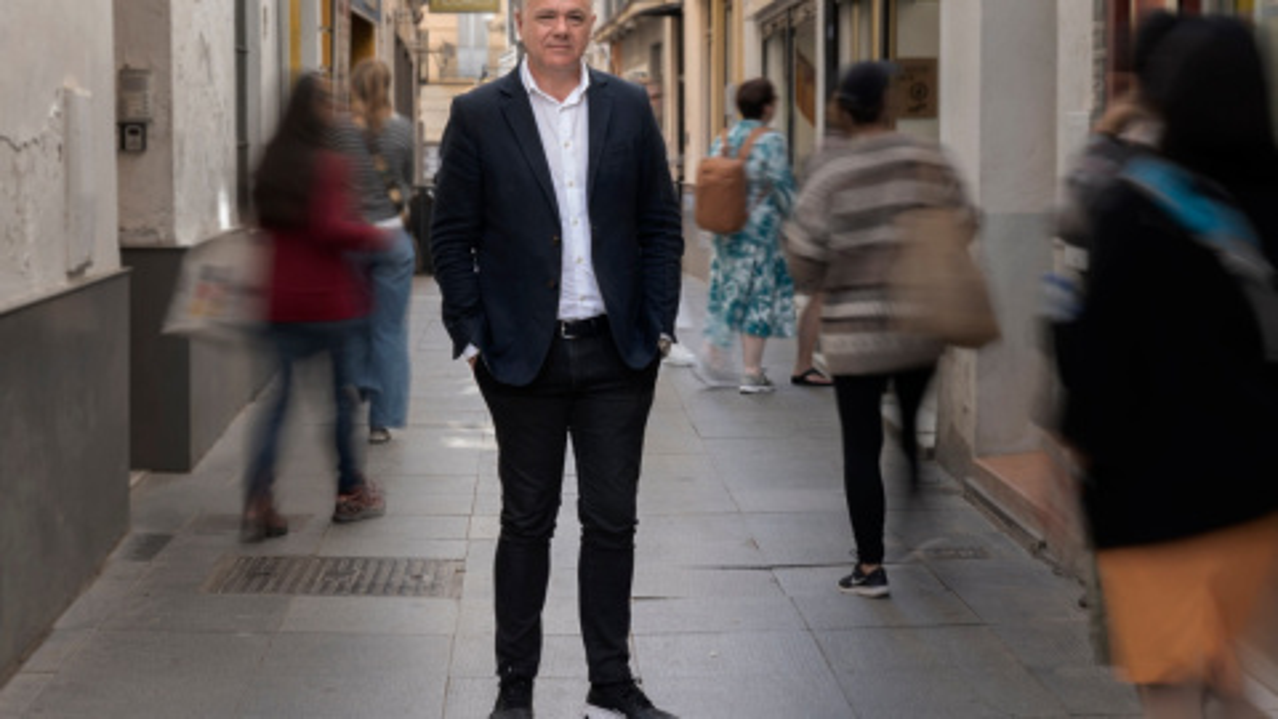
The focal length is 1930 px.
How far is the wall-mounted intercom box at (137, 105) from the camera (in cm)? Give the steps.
Endpoints: (134, 67), (134, 153)
Real size ≈ 39.9 cm
Size in the image = 153 − 67 = 86 px
Distance from the camera = focal length × real size / size in the image = 1930 × 39.9 / 86 = 895.4 cm
